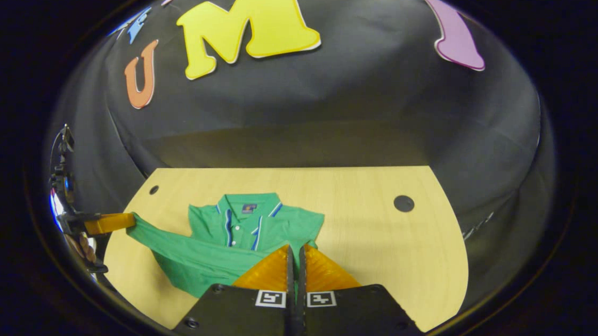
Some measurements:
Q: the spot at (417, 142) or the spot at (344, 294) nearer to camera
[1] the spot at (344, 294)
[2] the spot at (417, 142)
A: 1
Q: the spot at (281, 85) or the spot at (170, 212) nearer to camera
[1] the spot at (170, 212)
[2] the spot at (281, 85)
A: 2
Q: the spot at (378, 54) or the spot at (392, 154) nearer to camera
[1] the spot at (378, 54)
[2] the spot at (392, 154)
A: 1
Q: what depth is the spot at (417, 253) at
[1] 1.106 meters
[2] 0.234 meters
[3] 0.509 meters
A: 2
